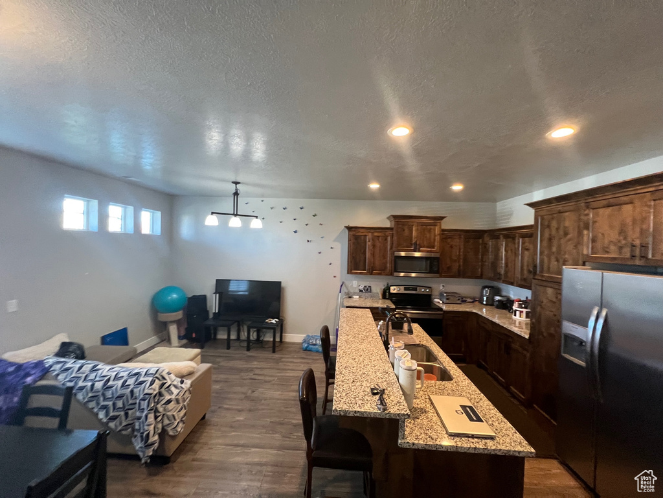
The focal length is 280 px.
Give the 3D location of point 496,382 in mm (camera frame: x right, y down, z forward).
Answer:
(2213, 1796, 3811)

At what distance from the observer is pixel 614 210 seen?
2.13 metres

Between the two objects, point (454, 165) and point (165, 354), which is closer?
point (454, 165)

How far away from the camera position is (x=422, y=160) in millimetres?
2689

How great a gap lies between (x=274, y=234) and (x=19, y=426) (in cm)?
408

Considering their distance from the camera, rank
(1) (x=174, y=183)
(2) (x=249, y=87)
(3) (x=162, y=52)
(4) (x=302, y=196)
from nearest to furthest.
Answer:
(3) (x=162, y=52), (2) (x=249, y=87), (1) (x=174, y=183), (4) (x=302, y=196)

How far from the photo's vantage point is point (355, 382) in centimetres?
168

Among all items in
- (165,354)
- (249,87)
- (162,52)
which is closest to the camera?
(162,52)

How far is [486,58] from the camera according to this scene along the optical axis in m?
1.22

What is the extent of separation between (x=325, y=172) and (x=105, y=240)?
3.29 metres

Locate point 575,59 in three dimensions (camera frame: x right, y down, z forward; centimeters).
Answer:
(103, -80, 120)

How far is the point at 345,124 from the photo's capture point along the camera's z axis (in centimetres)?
192

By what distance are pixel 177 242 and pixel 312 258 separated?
8.70ft

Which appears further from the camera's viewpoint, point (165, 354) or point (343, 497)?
point (165, 354)

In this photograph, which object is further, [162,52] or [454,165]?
[454,165]

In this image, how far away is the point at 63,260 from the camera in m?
3.42

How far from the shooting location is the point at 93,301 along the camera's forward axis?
3820mm

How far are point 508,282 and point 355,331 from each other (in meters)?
2.80

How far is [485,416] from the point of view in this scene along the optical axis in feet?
5.00

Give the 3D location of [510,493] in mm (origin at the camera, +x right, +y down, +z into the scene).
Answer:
(883, 1205, 1399)

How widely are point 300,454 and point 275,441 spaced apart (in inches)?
11.4

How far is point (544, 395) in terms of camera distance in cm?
281

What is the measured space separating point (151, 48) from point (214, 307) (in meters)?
4.77
